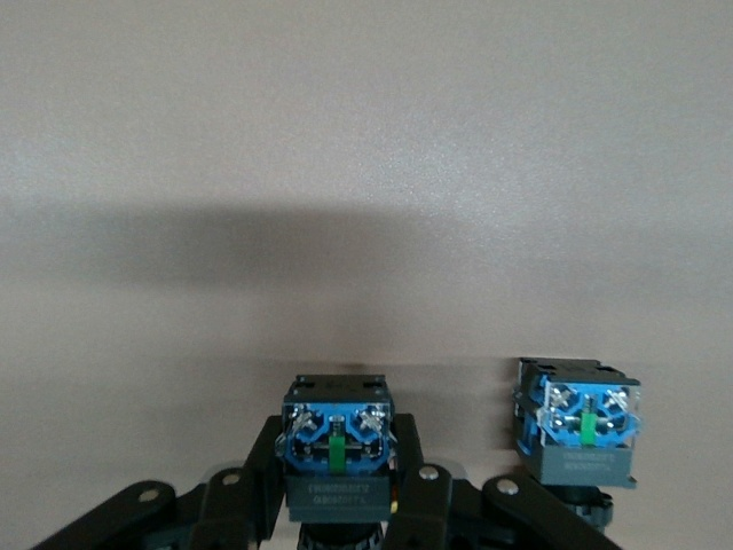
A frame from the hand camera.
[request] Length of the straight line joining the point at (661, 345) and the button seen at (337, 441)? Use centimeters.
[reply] 13.5 cm
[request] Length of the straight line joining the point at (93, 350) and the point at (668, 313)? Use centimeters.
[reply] 22.6 cm
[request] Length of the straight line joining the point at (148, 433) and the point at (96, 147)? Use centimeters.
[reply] 11.2 cm
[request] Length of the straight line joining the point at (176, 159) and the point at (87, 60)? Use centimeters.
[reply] 4.6 cm
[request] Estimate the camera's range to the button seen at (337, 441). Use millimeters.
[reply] 134 mm
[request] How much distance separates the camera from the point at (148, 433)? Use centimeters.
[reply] 17.6 cm
